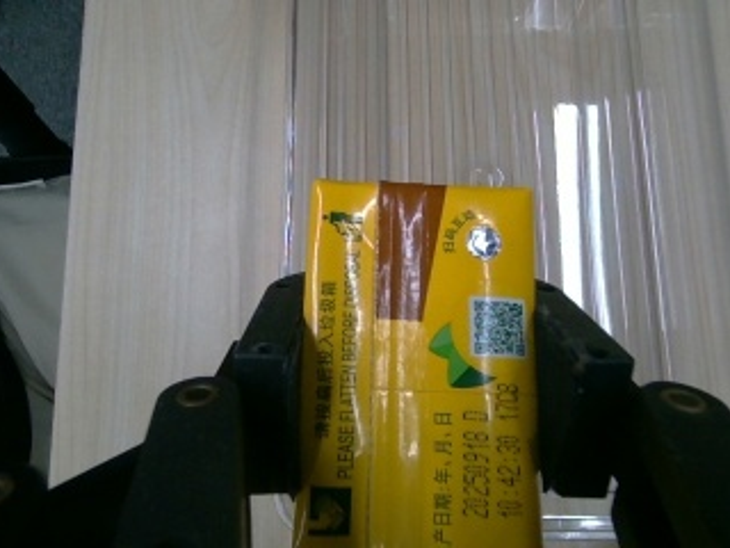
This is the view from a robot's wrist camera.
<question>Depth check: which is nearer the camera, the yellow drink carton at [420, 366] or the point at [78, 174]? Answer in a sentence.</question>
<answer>The nearer to the camera, of the yellow drink carton at [420, 366] and the point at [78, 174], is the yellow drink carton at [420, 366].</answer>
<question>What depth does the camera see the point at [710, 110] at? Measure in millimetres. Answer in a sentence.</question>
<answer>Seen from the camera, the point at [710, 110] lies at a depth of 234 millimetres.</answer>
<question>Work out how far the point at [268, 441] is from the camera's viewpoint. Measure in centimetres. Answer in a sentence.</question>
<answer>In camera coordinates, the point at [268, 441] has a depth of 6.4 centimetres.</answer>
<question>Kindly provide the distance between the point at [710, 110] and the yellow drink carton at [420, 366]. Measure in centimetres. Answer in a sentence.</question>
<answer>Taking depth into account, the point at [710, 110] and the yellow drink carton at [420, 366] are 24.4 centimetres apart.</answer>
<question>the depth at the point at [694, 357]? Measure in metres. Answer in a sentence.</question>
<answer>The range from the camera to the point at [694, 357] is 0.215 metres.</answer>
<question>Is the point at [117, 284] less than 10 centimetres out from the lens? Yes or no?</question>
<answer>No.</answer>
